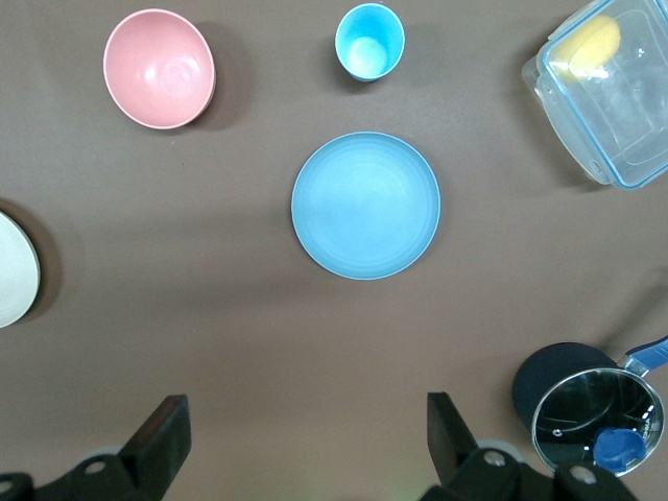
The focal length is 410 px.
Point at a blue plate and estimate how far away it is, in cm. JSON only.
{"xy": [365, 195], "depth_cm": 55.9}
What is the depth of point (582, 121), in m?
0.455
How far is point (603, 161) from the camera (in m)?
0.472
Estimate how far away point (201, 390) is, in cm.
63.6
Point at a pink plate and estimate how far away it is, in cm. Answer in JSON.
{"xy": [159, 60], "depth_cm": 52.0}
